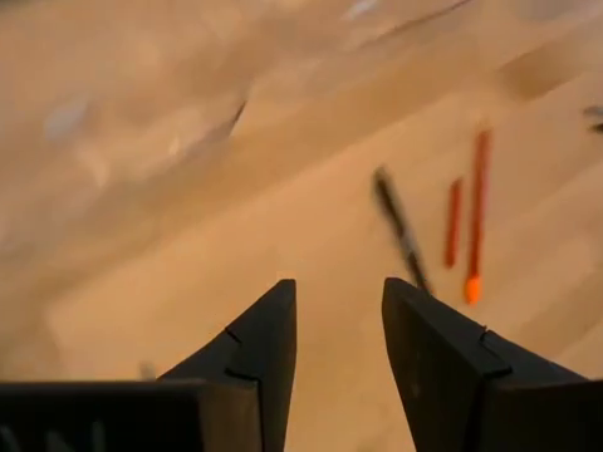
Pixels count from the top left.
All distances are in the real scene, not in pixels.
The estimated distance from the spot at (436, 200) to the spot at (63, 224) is 332 millimetres.
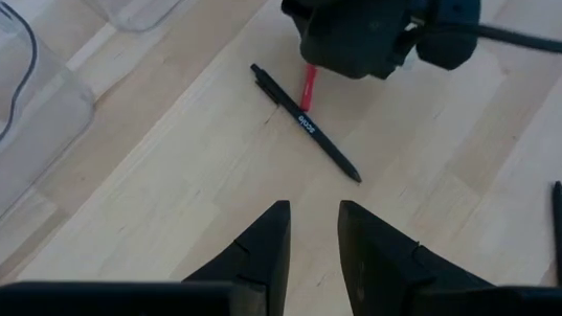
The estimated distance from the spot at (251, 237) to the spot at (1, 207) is 301 millimetres.
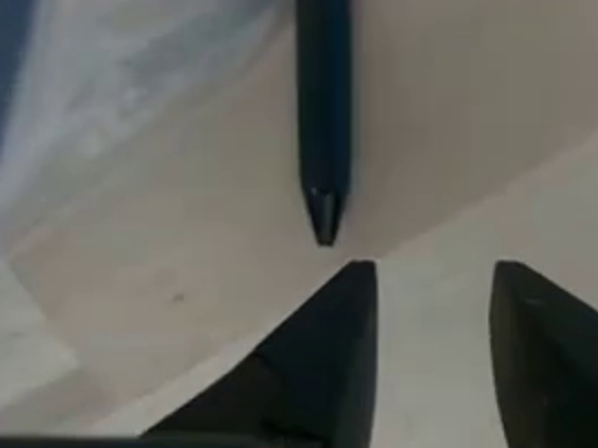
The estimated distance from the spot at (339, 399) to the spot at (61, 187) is 104 millimetres.
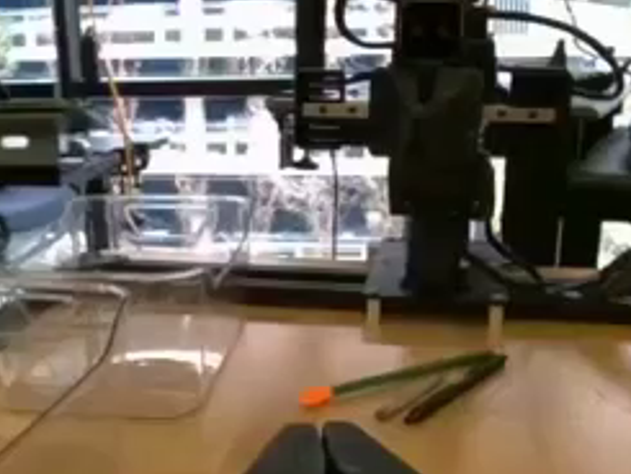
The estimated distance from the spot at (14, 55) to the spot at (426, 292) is 2990 millimetres.
